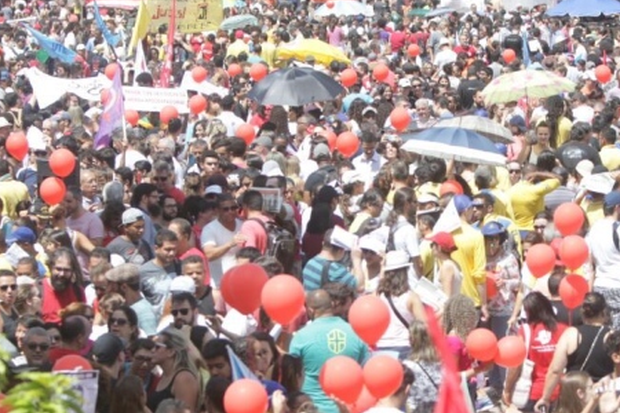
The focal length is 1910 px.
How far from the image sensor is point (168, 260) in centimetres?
1154

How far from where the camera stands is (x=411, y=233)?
12.4 m

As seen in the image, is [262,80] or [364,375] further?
[262,80]

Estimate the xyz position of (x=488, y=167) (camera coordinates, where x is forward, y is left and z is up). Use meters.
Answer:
(15.20, -1.43, 0.31)

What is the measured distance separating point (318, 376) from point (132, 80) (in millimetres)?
17318

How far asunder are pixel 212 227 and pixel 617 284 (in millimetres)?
2685

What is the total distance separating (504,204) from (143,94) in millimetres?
5361

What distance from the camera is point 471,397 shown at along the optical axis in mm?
10838

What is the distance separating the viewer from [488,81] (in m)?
24.5

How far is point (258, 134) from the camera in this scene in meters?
18.2

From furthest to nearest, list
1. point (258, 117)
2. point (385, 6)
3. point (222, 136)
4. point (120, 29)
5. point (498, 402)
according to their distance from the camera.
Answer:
point (385, 6) > point (120, 29) > point (258, 117) > point (222, 136) > point (498, 402)

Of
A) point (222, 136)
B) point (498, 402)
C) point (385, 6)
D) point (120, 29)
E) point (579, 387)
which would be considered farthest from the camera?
point (385, 6)

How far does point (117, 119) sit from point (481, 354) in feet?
24.2

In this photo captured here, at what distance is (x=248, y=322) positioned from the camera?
36.2 ft

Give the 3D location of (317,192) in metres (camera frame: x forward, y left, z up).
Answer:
(14.10, -0.06, 0.11)

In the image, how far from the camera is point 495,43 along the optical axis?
3023 cm

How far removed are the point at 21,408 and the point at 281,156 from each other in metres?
11.0

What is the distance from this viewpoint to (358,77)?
83.2 ft

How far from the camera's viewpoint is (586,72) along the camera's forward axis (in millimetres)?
25703

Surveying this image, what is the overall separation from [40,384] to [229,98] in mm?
15684

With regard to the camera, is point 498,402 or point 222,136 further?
point 222,136

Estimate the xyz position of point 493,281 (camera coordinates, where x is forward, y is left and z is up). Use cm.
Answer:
(1219, -118, -48)

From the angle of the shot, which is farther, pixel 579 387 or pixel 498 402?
pixel 498 402
